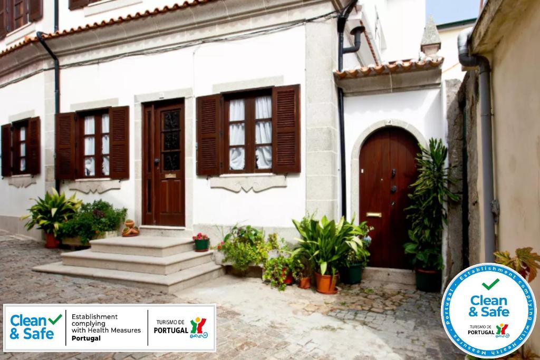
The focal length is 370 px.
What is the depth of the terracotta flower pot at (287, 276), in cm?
578.1
